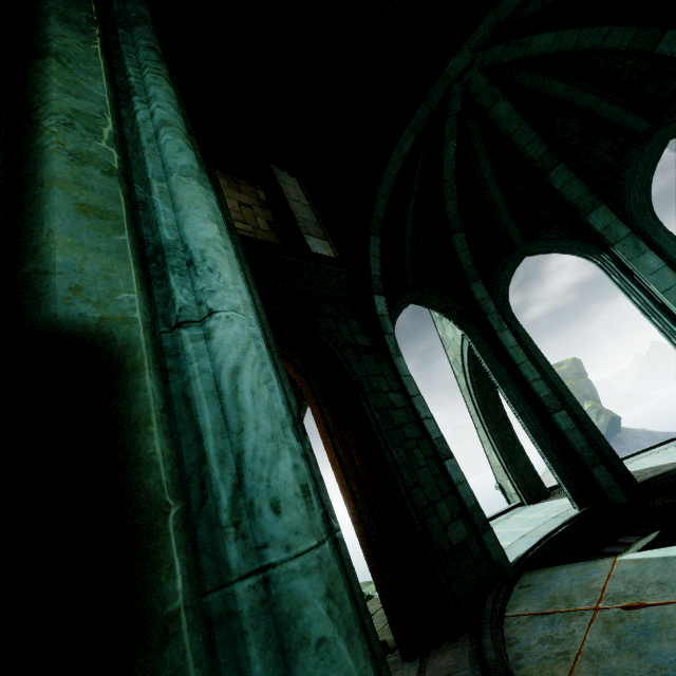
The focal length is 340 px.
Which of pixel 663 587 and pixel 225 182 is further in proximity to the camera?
pixel 225 182

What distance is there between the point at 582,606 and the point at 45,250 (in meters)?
5.62

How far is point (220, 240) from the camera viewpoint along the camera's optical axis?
111cm

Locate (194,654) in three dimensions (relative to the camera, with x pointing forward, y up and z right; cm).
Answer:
(59, -55, -25)

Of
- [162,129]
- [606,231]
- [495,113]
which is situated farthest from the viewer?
[606,231]

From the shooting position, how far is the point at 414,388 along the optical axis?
6613mm

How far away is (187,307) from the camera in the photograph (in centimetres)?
94

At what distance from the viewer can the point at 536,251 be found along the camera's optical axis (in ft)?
29.1

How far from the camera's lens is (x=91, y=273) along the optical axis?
0.87 m

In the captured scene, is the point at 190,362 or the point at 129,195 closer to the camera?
the point at 190,362

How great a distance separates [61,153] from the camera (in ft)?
3.39

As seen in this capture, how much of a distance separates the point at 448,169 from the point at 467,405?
7181 mm

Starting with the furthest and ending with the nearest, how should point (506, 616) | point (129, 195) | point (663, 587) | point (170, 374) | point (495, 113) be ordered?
point (495, 113), point (506, 616), point (663, 587), point (129, 195), point (170, 374)

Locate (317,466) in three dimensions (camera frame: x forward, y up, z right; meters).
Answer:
(1.06, -0.40, -0.06)

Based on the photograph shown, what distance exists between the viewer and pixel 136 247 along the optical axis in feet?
3.40

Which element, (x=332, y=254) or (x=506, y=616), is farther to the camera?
(x=332, y=254)

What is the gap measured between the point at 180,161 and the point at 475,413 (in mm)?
11146

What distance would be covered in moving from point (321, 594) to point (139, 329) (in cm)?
73

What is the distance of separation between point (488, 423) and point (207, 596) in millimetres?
10793

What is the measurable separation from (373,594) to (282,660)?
29.1 ft

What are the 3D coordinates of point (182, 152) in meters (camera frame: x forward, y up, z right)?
(1.25, 0.69, -0.58)

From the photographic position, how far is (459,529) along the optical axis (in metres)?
5.23

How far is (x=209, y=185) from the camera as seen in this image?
1354 mm
